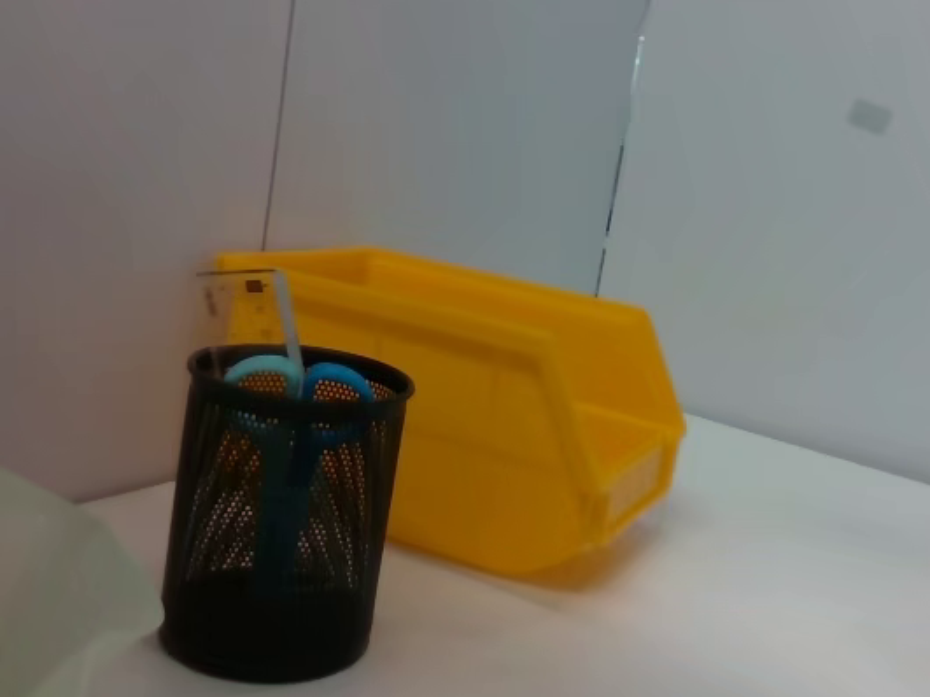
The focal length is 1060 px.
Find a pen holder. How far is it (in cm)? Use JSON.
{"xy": [281, 519], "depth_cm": 37.2}
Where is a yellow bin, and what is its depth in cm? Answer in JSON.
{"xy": [508, 414], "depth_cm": 47.9}
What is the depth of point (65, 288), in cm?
47.7
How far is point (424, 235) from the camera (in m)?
0.704
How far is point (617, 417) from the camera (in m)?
0.590
